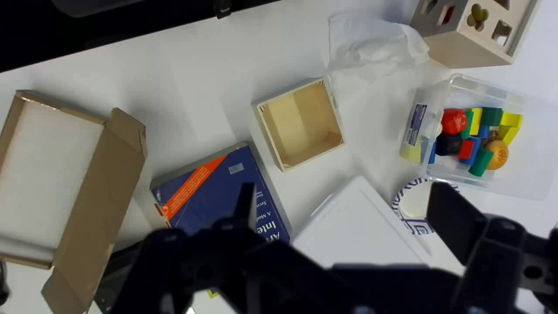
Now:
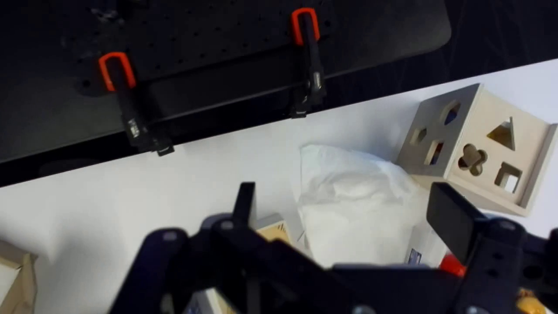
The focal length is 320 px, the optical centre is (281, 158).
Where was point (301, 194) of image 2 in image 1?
[330, 61]
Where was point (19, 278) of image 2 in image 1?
[108, 131]
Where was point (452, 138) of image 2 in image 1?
[463, 1]
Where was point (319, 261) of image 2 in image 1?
[344, 118]
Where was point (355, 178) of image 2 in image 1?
[374, 46]
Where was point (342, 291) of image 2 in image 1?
on the gripper
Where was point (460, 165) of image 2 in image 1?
[468, 22]
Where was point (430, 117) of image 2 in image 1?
out of view
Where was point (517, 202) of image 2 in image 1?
[506, 52]
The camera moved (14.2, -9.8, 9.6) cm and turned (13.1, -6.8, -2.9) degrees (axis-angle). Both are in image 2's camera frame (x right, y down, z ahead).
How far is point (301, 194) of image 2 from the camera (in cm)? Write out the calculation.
In image 1: (330, 61)
Lens distortion: small
Without the rotation = (330, 61) rotated by (-13.1, 6.8, 2.9) degrees = (370, 139)
Parallax in x = 370 - 301 = 69 px
Pixels from centre = 370 - 281 = 89 px
Depth = (focal length × move right - pixels from centre × move ahead) / parallax = (320 × 14.2 - 89 × 9.6) / 69 = (4544 - 854.4) / 69 = 3689.6 / 69 = 53.5 cm
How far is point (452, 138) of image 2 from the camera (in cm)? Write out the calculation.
In image 1: (463, 1)
Lens distortion: small
Without the rotation = (463, 1) rotated by (-13.1, 6.8, 2.9) degrees = (506, 86)
Parallax in x = 506 - 452 = 54 px
Pixels from centre = 506 - 281 = 225 px
Depth = (focal length × move right - pixels from centre × move ahead) / parallax = (320 × 14.2 - 225 × 9.6) / 54 = (4544 - 2160) / 54 = 2384 / 54 = 44.1 cm
